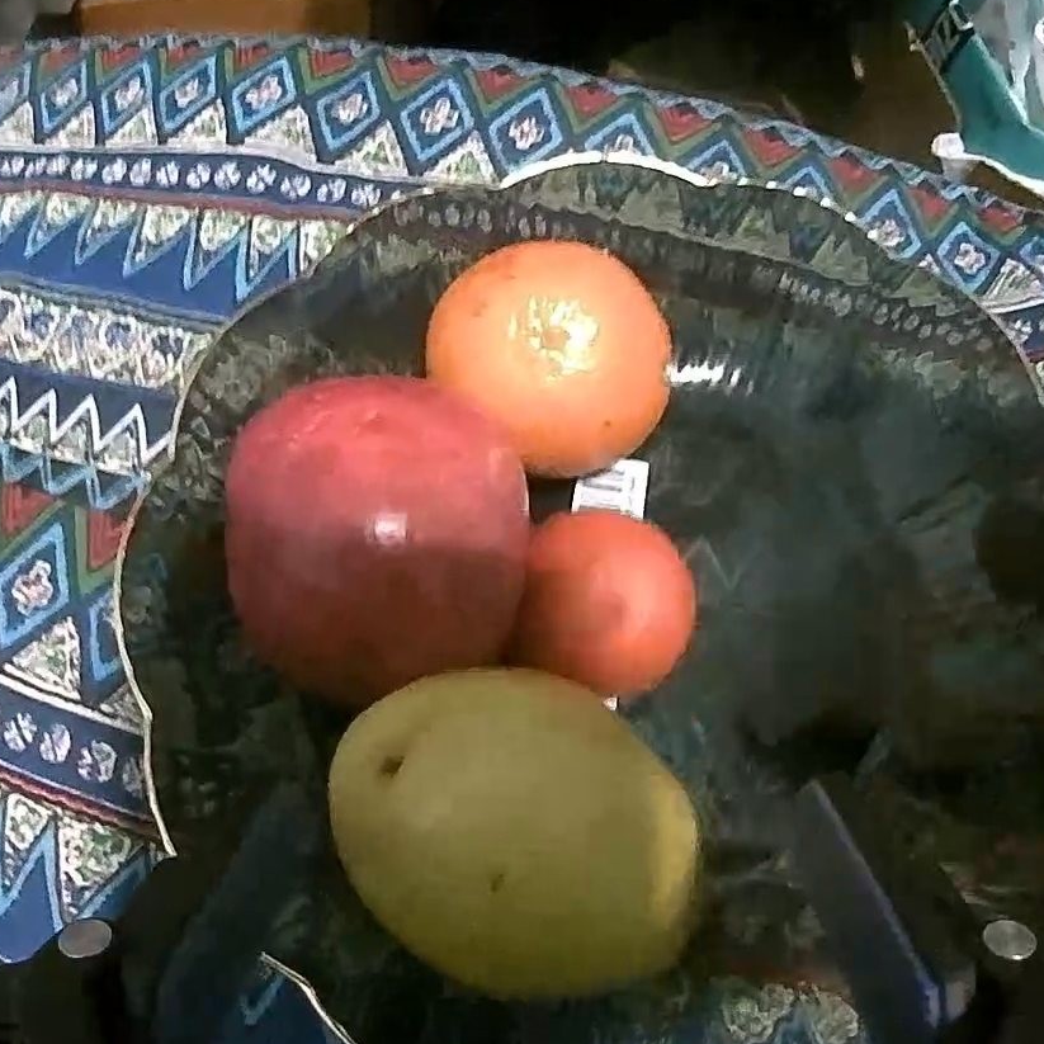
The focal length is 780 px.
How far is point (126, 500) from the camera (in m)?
0.207
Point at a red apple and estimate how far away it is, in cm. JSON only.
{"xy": [376, 504], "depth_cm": 14.2}
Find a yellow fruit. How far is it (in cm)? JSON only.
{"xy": [510, 830], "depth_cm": 11.7}
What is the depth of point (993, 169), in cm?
38.7
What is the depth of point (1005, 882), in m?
0.145
